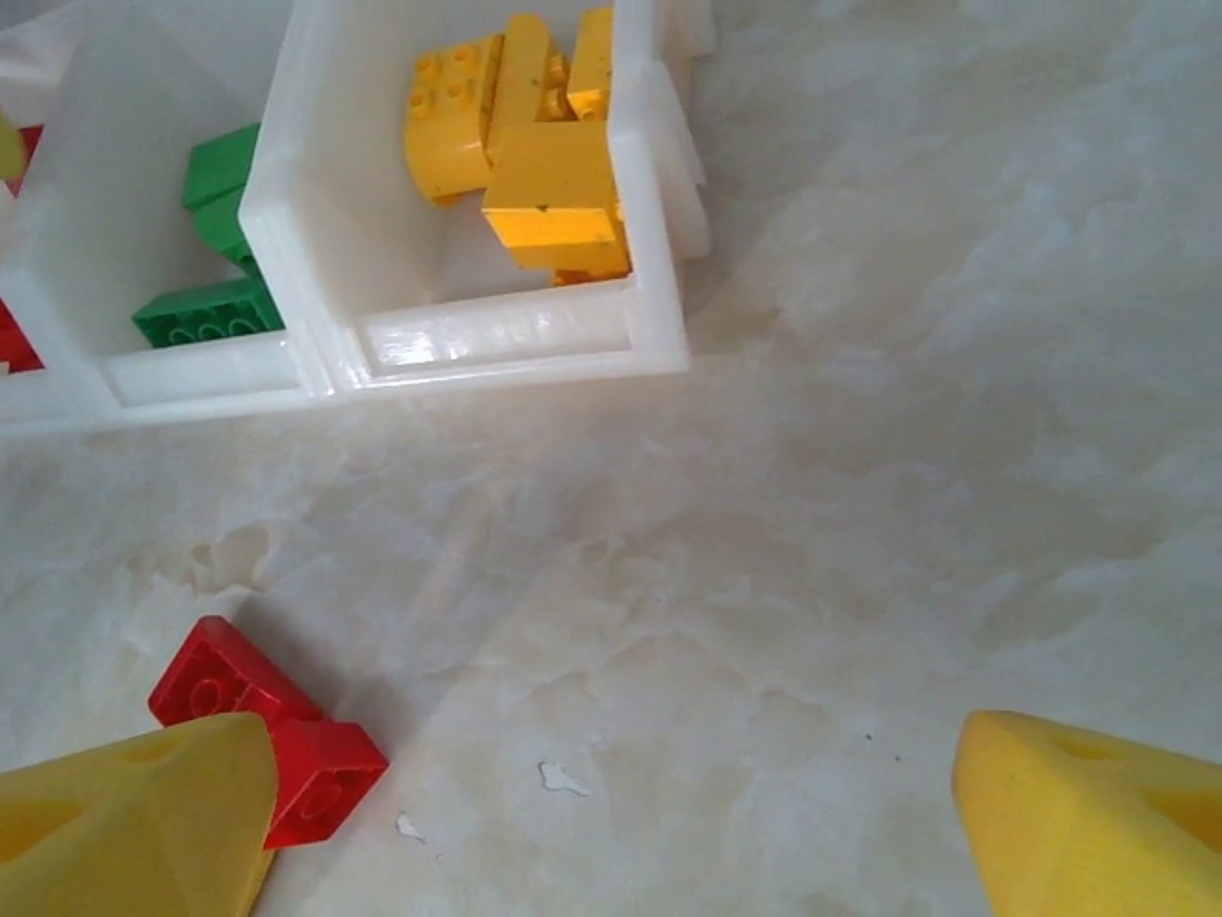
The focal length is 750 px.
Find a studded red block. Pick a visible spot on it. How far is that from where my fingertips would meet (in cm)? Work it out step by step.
Where the fingertips would meet: at (616, 750), depth ≈ 9.3 cm
Studded red block: at (329, 763), depth ≈ 21.6 cm
Forward = object depth - fingertip depth = 21.6 - 9.3 = 12.3 cm
Right of the fingertips ≈ -8.2 cm
Down from the fingertips ≈ 5.0 cm
Straight-line distance = sqrt(forward^2 + right^2 + down^2) = sqrt(12.3^2 + (-8.2)^2 + 5.0^2) = 15.6 cm
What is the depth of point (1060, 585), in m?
0.19
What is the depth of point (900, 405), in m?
0.22
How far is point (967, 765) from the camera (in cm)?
9.2
